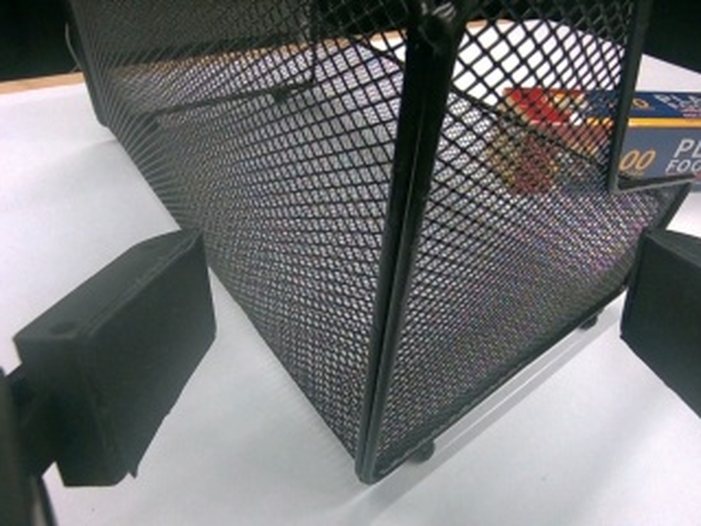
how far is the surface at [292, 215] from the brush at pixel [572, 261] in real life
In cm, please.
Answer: I don't see a brush.
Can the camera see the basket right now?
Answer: yes
